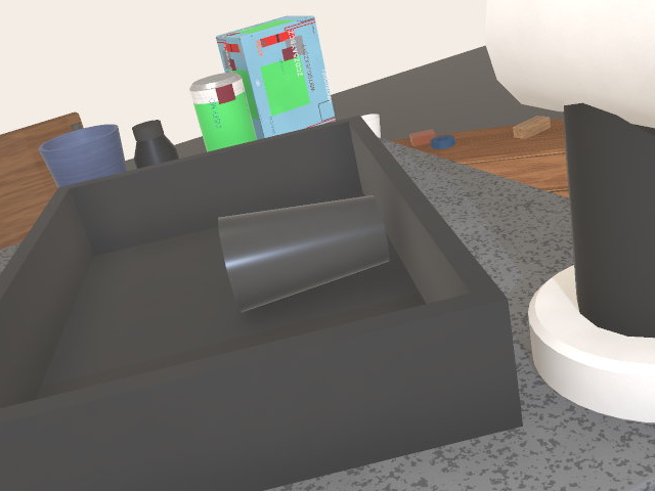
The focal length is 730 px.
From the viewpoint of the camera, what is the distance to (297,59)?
0.75 metres

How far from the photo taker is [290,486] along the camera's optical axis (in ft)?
1.21

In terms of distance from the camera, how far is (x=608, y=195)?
343 mm

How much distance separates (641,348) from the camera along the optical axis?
358mm

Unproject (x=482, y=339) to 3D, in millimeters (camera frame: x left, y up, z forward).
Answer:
(-74, -45, 353)

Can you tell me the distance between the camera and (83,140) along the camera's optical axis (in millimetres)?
773

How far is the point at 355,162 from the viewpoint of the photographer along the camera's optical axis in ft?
2.35

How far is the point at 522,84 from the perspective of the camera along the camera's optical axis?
0.36 metres

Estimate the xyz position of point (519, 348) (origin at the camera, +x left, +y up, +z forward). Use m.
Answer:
(-0.114, -0.061, 0.438)

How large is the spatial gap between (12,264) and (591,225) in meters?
0.40

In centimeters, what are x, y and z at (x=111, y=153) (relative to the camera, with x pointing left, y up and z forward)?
(21.6, 9.1, 72.3)

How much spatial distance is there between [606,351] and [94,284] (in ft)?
1.48

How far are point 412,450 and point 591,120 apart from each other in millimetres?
182

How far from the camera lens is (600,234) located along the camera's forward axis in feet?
1.17

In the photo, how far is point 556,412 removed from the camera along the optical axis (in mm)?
380
